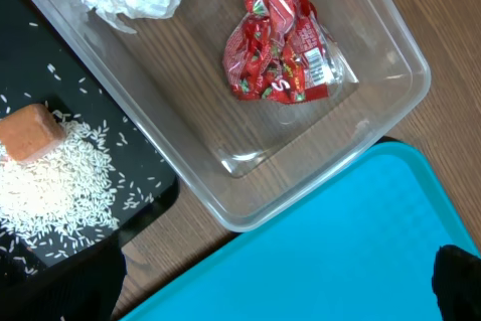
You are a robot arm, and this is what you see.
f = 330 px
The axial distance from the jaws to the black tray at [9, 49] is 0.207 m.
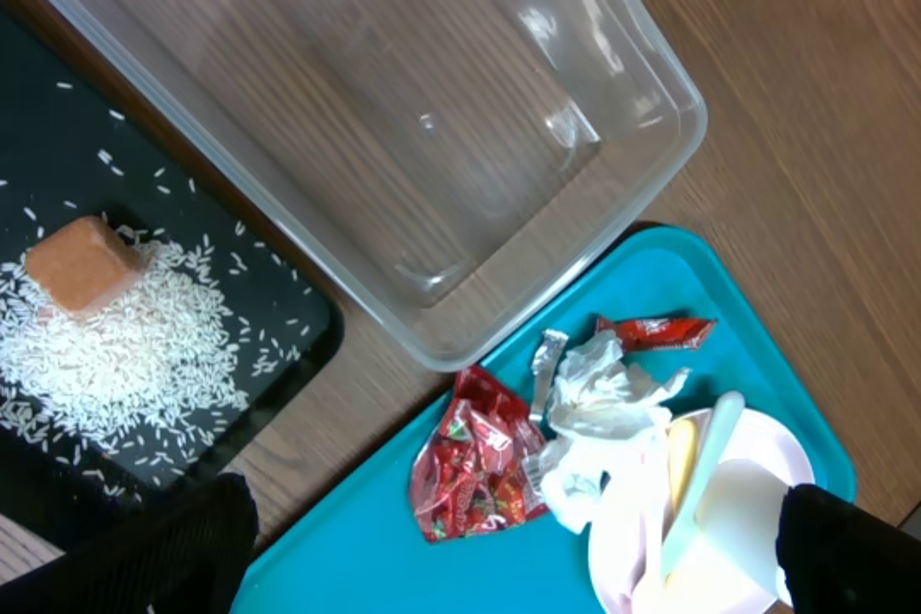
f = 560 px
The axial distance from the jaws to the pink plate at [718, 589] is 0.216 m.
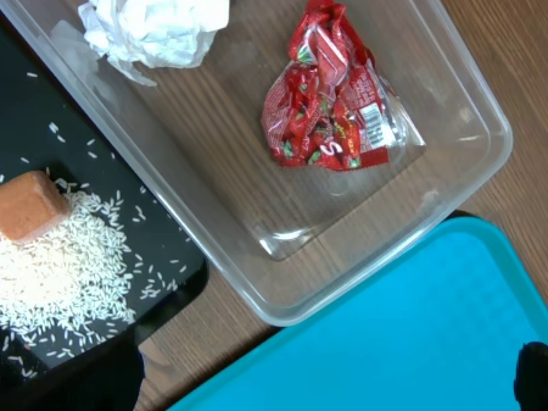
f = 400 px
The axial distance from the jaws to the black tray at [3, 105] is 0.207 m.
